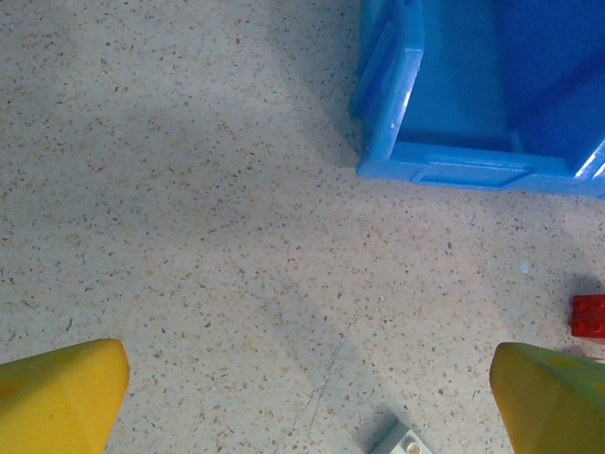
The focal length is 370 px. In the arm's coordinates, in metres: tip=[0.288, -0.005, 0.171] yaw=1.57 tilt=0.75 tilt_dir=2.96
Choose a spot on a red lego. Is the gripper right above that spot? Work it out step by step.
Red lego: at (587, 322)
Going straight down, the gripper lands at: (268, 339)
Offset right in the image: about 0.231 m
Offset up in the image: about 0.013 m
Image right, in the arm's axes = (cos(yaw), sin(yaw)) = (cos(1.57), sin(1.57)) = (0.001, 1.000)
Image up, in the arm's axes = (-sin(yaw), cos(yaw)) = (-1.000, 0.001)
Move = offset right * image right + offset up * image up = 0.231 * (0.001, 1.000) + 0.013 * (-1.000, 0.001) = (-0.013, 0.231) m
New position = tip + move = (0.288, -0.005) + (-0.013, 0.231) = (0.275, 0.226) m
Length of the move = sqrt((-0.013)^2 + 0.231^2) = 0.231 m
Lined up (within 0.02 m)? 0.231 >= 0.02, so no
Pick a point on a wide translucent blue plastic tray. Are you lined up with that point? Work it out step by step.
Wide translucent blue plastic tray: at (479, 94)
Going straight down, the gripper lands at: (268, 339)
Offset right in the image: about 0.173 m
Offset up in the image: about 0.201 m
Image right, in the arm's axes = (cos(yaw), sin(yaw)) = (cos(1.57), sin(1.57)) = (0.001, 1.000)
Image up, in the arm's axes = (-sin(yaw), cos(yaw)) = (-1.000, 0.001)
Move = offset right * image right + offset up * image up = 0.173 * (0.001, 1.000) + 0.201 * (-1.000, 0.001) = (-0.201, 0.173) m
New position = tip + move = (0.288, -0.005) + (-0.201, 0.173) = (0.087, 0.168) m
Length of the move = sqrt((-0.201)^2 + 0.173^2) = 0.265 m
Lined up (within 0.02 m)? 0.265 >= 0.02, so no
